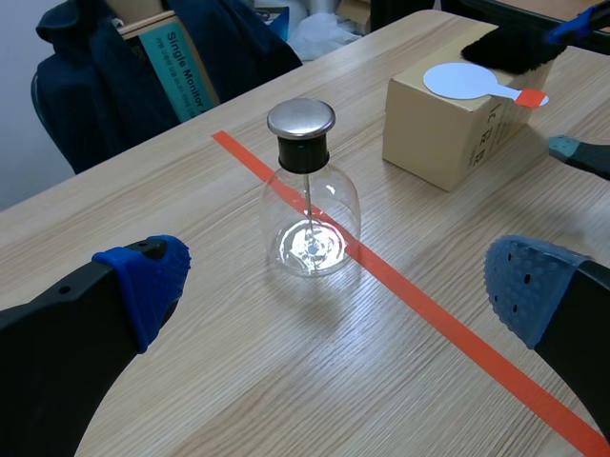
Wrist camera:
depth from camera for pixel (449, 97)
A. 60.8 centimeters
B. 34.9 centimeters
B.

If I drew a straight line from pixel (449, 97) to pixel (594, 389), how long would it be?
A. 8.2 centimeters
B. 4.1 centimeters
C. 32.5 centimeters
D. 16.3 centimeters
C.

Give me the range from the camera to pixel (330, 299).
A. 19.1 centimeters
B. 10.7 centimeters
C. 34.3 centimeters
C.

